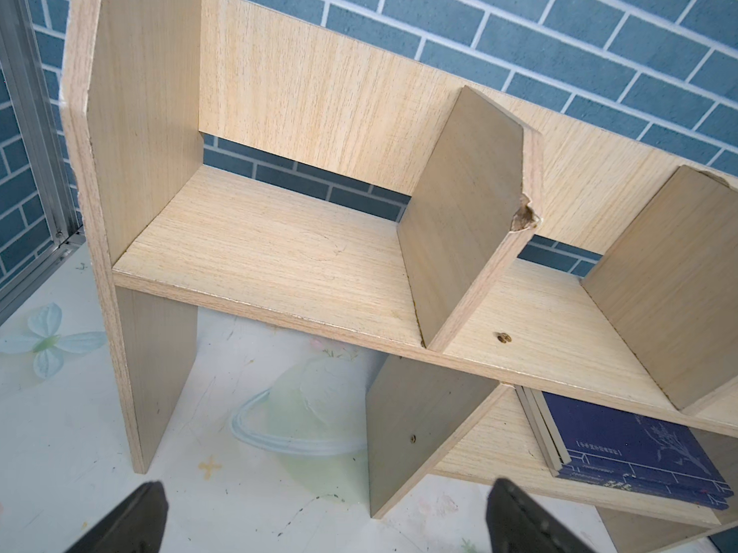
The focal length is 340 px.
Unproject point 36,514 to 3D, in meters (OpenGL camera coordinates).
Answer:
(-0.303, -0.204, -0.263)

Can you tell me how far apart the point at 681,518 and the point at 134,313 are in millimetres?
531

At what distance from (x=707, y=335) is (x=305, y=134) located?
0.326m

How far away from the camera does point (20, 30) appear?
1.237ft

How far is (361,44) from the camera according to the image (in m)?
0.249

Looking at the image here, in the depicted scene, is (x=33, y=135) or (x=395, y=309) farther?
(x=33, y=135)

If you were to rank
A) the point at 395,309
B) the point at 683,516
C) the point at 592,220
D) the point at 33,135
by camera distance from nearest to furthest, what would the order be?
1. the point at 395,309
2. the point at 592,220
3. the point at 683,516
4. the point at 33,135

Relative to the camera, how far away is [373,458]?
1.333ft

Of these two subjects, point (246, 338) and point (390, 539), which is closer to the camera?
point (390, 539)

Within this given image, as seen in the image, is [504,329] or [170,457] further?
[170,457]

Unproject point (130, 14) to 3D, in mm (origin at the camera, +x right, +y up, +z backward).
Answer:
(-112, 116, -148)

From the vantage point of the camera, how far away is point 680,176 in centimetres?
30.8

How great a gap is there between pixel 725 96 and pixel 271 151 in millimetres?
617

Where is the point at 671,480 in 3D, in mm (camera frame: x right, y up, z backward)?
(286, -183, -354)

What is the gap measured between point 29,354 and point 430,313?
1.532 feet

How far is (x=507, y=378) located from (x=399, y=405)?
6.34 inches

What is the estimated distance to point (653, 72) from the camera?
0.492 m

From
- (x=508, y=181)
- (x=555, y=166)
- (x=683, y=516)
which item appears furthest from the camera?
(x=683, y=516)

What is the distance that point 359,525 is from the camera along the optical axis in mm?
363

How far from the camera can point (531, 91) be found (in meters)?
0.489

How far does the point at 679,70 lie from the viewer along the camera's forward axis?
0.494 meters

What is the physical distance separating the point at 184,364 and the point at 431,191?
1.086ft

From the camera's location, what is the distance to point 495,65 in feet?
1.531
